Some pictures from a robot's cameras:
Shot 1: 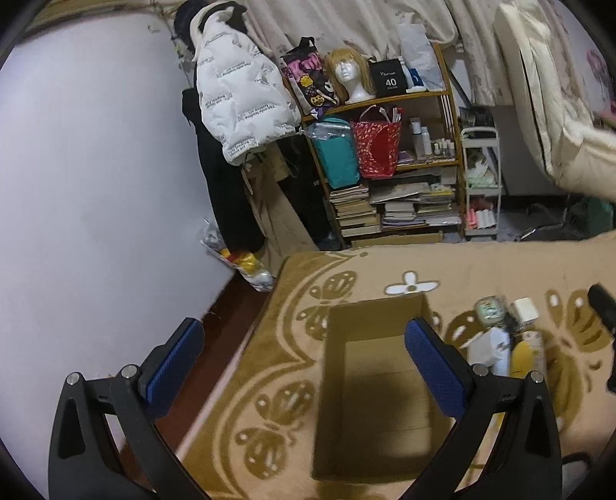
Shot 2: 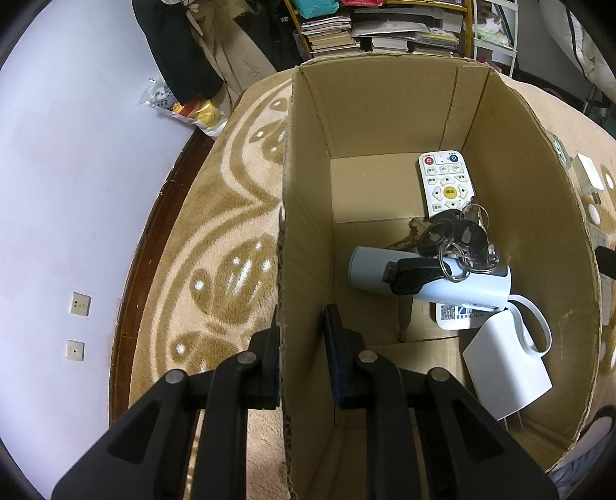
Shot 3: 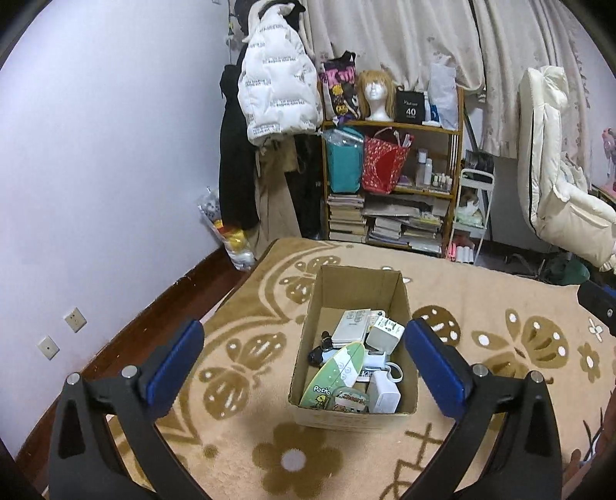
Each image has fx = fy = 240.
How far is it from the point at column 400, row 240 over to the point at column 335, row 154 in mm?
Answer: 584
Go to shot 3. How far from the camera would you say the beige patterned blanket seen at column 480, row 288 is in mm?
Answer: 470
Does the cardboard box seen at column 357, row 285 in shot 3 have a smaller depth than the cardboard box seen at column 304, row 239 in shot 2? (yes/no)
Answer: no
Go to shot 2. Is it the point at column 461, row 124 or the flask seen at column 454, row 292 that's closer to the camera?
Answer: flask seen at column 454, row 292
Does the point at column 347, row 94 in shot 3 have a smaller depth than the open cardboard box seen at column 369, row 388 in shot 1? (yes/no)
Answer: no
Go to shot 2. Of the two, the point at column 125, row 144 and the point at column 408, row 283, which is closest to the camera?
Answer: point at column 408, row 283
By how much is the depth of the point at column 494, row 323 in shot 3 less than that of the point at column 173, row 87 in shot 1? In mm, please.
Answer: 565
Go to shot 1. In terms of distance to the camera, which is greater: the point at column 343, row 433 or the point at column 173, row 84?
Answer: point at column 173, row 84
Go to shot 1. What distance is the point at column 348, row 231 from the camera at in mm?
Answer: 1249
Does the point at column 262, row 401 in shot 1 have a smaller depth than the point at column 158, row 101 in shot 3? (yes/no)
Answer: yes
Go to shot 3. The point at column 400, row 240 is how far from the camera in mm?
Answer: 1245
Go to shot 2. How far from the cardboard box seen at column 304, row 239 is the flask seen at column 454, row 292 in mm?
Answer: 93
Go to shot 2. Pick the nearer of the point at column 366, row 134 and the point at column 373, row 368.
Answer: point at column 373, row 368
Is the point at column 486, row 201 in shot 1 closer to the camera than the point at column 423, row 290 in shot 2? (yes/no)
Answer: no
